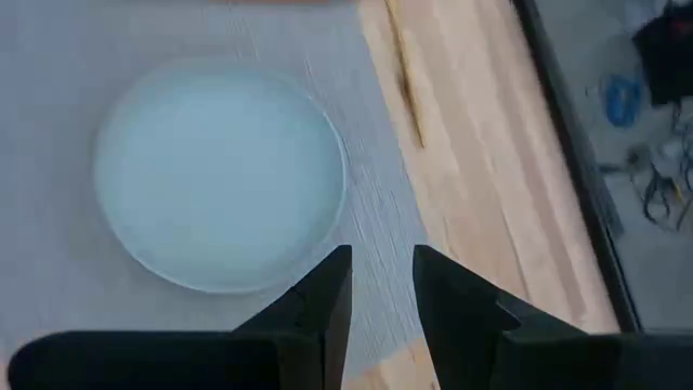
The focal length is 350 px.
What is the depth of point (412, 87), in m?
0.40
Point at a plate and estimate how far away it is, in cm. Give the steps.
Position in the image: (218, 174)
Opposite edges: (132, 86), (299, 254)
Apparent span = √((299 - 132)² + (254 - 86)²) = 237 px
Actual span ≈ 18.9 cm
Distance from the camera = focal length · actual span / apparent span = 350 · 18.9 / 237 = 27.9 cm
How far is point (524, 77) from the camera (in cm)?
47.6
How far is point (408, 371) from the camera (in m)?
0.36
